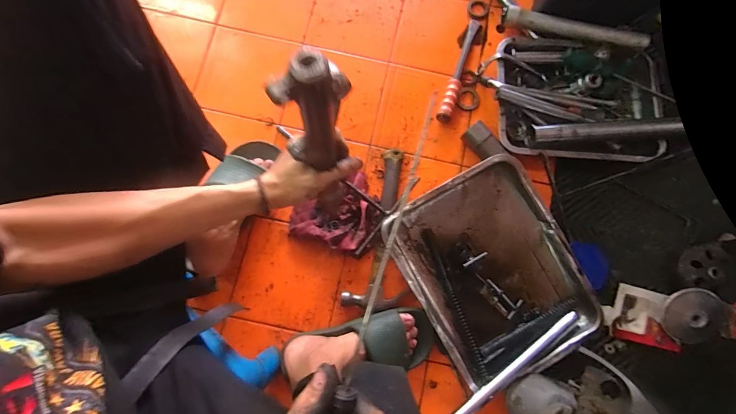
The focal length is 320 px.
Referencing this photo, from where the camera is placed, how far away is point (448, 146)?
2.298 feet

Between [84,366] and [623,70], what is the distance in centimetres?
102.0

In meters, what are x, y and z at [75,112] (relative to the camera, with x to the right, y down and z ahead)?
(-0.341, -0.110, 0.376)

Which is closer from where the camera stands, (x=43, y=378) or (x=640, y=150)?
(x=43, y=378)

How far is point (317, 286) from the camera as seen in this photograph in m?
0.642

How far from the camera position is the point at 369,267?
644mm

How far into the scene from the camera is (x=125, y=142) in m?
0.426

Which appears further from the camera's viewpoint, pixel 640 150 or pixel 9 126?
pixel 640 150

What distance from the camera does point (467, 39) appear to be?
29.42 inches

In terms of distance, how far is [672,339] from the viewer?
63.7cm

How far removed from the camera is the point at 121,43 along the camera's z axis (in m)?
0.330

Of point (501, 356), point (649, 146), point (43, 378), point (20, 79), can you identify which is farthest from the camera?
point (649, 146)

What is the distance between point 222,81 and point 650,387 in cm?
109.7

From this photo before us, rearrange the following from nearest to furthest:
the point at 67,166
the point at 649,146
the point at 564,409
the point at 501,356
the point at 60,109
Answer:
the point at 60,109
the point at 67,166
the point at 564,409
the point at 501,356
the point at 649,146

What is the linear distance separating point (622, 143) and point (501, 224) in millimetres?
336

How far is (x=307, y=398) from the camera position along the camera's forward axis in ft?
0.686

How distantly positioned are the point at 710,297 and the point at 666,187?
0.227 metres

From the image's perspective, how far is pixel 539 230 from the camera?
25.06 inches

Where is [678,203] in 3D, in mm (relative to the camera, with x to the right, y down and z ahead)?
(664, -8, 689)

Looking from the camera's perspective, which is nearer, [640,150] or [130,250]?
[130,250]

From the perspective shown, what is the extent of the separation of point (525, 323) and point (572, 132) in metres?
0.384

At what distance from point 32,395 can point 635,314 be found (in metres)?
0.878

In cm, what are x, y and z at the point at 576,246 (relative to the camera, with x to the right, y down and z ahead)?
(44.2, 8.3, 68.3)
